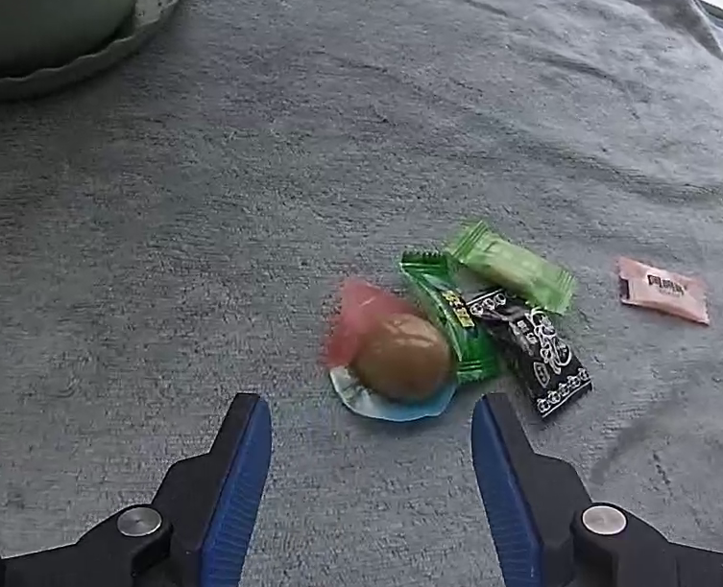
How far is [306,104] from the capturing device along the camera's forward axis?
233 mm

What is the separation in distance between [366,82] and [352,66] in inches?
0.45

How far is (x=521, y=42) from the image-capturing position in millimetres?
297

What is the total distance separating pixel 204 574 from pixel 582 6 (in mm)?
392

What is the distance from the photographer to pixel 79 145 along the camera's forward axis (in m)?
0.198

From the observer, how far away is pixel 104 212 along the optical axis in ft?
0.616

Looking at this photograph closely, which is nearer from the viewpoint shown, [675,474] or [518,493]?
[518,493]

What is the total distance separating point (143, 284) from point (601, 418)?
161 mm

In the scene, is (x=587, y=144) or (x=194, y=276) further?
(x=587, y=144)

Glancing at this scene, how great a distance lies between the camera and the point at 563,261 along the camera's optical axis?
22.6 centimetres

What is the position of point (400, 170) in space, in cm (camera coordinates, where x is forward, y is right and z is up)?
(22.7, 1.5, 4.8)

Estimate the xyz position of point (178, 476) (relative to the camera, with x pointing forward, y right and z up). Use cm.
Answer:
(9.6, -3.2, -3.2)

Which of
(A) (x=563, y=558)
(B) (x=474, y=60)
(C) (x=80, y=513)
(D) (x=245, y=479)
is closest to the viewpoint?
(A) (x=563, y=558)

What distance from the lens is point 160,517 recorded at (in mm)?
83

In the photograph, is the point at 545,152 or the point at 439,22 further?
the point at 439,22

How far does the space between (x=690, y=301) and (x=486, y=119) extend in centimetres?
12.4

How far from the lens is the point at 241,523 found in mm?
93

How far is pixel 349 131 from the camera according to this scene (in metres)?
0.231

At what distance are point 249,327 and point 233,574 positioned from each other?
104 mm

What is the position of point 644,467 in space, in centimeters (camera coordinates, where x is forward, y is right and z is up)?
(18.8, 10.1, -6.4)

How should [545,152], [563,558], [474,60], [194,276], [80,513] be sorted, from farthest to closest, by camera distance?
[474,60]
[545,152]
[194,276]
[80,513]
[563,558]

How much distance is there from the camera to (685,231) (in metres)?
0.253

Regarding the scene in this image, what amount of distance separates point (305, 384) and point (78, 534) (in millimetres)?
81
